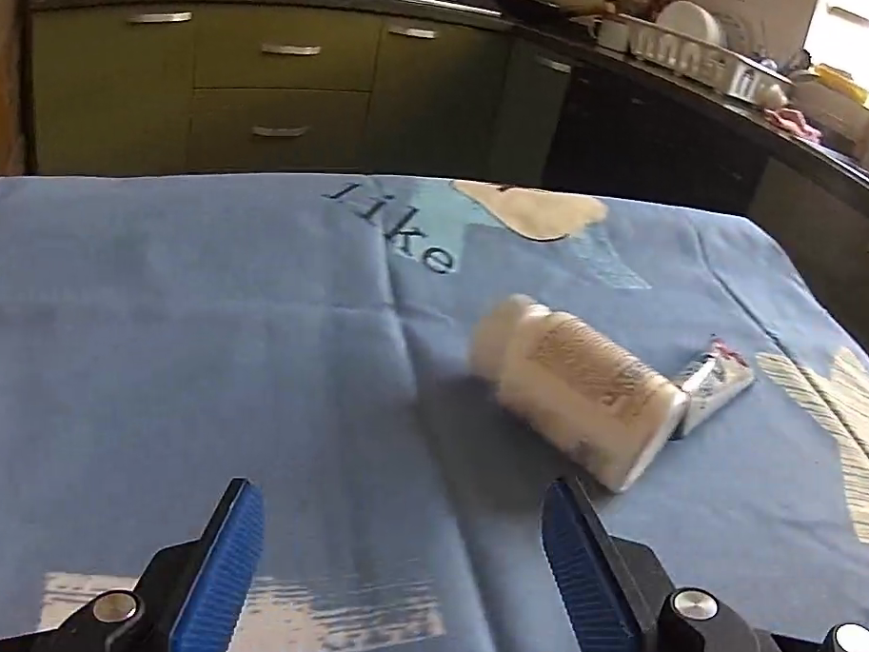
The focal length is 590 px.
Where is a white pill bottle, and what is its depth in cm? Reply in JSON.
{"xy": [609, 411], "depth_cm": 19.4}
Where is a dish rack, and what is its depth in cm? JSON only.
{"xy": [694, 59], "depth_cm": 117.9}
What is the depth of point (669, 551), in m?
0.193
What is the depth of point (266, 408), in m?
0.218
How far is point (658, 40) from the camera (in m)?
1.264
